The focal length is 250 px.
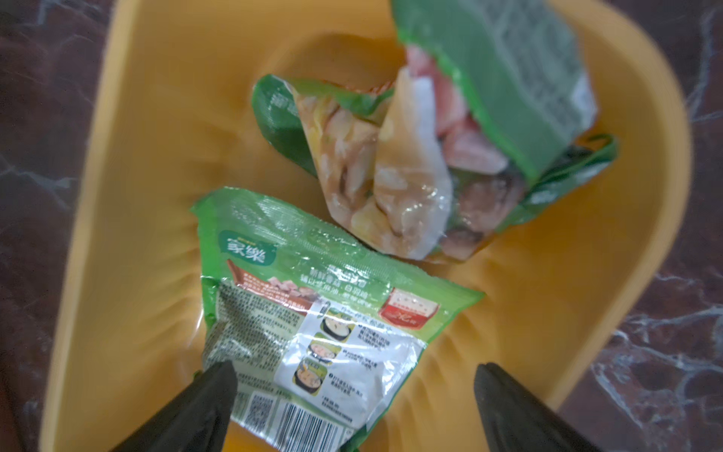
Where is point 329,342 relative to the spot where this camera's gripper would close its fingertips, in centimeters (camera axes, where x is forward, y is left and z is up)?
(3.7, 1.3, -0.5)

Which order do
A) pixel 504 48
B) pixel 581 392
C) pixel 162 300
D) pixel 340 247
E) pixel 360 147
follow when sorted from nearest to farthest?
pixel 504 48 < pixel 360 147 < pixel 340 247 < pixel 162 300 < pixel 581 392

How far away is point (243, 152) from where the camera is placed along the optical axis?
132 mm

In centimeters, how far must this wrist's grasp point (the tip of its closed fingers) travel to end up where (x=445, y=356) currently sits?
6.5

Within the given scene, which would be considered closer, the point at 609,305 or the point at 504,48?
the point at 504,48

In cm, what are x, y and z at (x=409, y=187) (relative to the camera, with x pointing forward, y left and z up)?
(6.4, -1.4, 1.0)

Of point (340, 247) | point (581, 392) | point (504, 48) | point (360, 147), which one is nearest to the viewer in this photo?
point (504, 48)

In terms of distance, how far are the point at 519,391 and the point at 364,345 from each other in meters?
0.073

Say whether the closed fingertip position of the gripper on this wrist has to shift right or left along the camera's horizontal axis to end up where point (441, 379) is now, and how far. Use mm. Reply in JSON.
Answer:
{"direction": "right", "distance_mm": 46}

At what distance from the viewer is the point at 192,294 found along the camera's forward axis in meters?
0.146

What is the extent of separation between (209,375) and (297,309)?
0.048 meters

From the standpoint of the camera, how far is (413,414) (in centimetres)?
14.3

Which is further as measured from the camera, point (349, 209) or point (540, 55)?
point (349, 209)

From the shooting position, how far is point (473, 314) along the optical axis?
126 millimetres

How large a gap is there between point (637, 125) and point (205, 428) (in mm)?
151

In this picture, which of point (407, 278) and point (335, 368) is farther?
point (335, 368)

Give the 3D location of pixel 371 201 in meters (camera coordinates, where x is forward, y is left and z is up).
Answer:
(0.082, -0.006, 0.008)

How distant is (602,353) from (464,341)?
0.094 metres

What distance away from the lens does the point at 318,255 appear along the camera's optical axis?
109mm

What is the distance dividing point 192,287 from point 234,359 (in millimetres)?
44

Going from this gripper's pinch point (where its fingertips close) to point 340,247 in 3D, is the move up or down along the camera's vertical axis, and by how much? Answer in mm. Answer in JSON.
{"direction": "up", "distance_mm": 43}

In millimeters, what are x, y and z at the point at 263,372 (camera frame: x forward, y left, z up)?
(137, 48, -73)

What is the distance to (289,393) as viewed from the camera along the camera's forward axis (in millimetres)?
140

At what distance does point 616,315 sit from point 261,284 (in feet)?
0.427

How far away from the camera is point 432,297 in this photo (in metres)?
0.115

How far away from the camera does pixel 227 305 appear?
0.431 feet

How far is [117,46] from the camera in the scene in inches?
2.75
